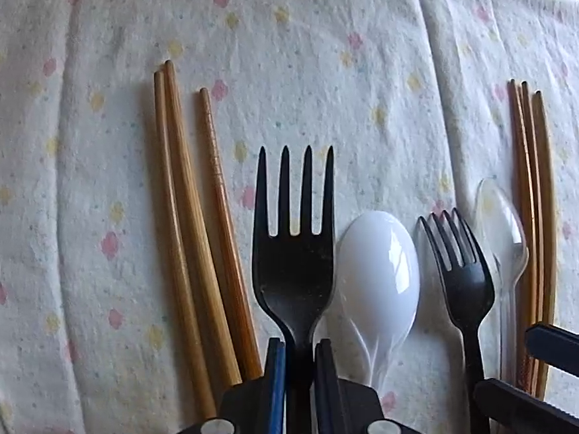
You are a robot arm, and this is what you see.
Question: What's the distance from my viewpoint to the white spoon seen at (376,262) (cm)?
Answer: 17.1cm.

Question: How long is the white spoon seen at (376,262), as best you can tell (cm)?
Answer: 7.8cm.

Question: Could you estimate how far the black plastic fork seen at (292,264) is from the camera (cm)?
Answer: 12.5cm.

